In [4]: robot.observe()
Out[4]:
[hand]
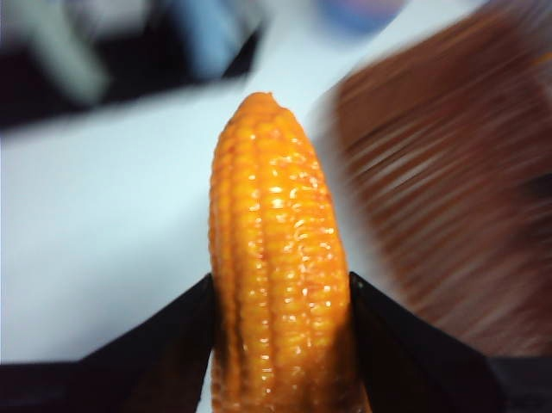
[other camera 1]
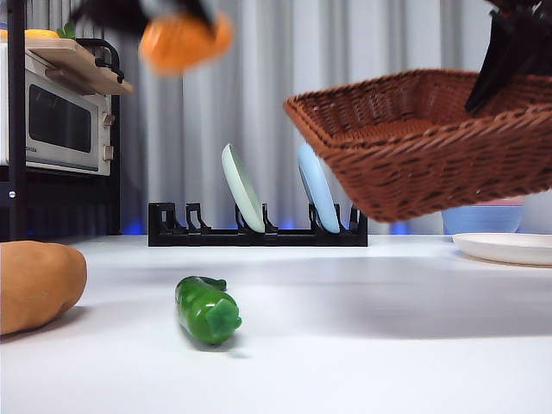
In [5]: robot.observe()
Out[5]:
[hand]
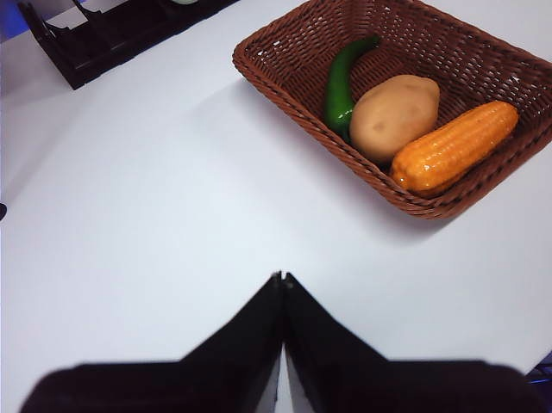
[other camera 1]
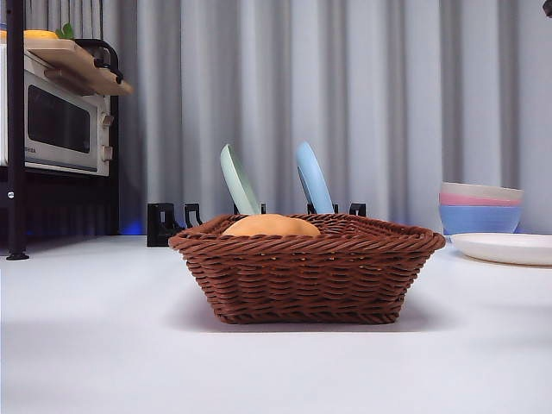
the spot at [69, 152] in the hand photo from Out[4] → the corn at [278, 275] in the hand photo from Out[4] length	396 millimeters
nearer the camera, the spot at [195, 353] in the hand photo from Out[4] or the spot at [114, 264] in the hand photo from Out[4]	the spot at [195, 353] in the hand photo from Out[4]
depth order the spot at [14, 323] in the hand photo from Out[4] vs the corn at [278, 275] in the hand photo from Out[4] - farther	the spot at [14, 323] in the hand photo from Out[4]
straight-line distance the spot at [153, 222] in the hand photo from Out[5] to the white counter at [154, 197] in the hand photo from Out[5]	31 millimeters
